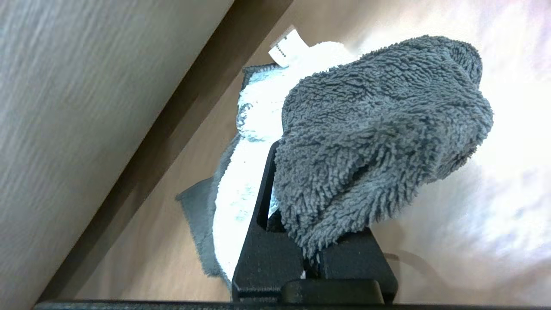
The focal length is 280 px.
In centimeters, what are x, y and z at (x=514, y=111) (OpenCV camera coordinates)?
(11.1, -2.2, 12.8)

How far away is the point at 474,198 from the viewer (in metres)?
0.132

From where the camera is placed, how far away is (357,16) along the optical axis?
15.6cm

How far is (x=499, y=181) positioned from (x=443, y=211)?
28 mm

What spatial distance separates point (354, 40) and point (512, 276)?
140 mm

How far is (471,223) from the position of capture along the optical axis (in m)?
0.132

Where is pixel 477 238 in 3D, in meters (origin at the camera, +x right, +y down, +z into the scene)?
(0.095, 0.039, 0.130)

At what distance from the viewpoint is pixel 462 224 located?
0.436 feet

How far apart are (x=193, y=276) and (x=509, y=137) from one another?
7.75 inches

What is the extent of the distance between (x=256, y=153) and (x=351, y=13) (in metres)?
0.099

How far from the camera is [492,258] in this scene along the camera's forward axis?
0.128 metres

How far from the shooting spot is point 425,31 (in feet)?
0.474

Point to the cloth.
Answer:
(366, 141)

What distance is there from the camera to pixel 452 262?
13.4cm

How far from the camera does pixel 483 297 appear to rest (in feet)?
0.424
